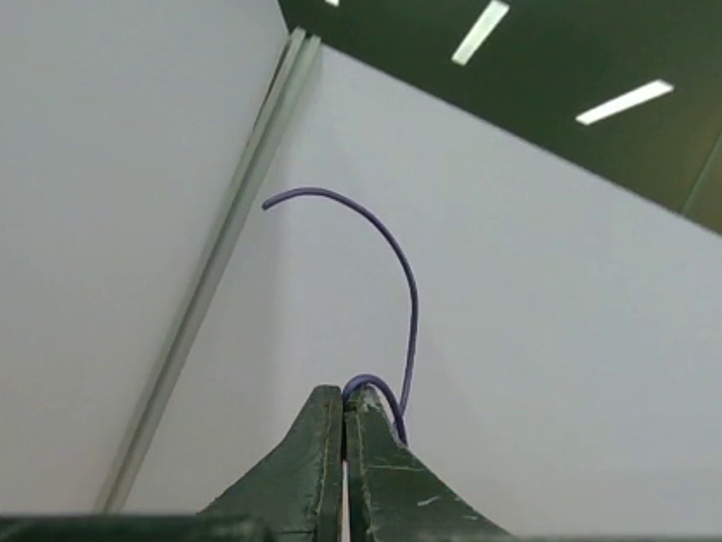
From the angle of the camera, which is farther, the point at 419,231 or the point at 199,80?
the point at 419,231

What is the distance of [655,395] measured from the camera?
89.2cm

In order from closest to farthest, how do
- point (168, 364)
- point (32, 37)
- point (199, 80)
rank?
point (32, 37) < point (199, 80) < point (168, 364)

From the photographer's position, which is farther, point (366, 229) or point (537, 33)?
point (537, 33)

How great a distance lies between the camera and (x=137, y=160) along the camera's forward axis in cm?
57.5

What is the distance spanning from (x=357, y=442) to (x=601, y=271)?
831mm

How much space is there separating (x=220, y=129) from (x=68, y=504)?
45.6cm

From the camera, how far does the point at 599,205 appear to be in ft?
2.852

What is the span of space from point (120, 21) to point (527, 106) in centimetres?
215.2

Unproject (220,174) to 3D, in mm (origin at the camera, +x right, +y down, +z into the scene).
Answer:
(-164, -112, 793)

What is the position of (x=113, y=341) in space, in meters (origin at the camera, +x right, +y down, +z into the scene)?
(-0.254, 0.073, 0.683)

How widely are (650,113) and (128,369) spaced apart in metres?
2.109

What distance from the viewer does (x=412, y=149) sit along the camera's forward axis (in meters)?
0.854

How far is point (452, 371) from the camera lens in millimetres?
883

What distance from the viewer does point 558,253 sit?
2.864 ft

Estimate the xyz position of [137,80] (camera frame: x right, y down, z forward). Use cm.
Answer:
(-17.2, -14.6, 52.5)

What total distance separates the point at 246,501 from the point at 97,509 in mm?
881

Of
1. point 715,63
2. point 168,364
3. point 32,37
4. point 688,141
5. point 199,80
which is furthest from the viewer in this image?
point 688,141

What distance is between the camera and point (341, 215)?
860mm

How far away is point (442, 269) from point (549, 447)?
0.281m

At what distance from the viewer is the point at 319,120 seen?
84.8 cm

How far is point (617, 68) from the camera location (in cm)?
230.2

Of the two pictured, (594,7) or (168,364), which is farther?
(594,7)
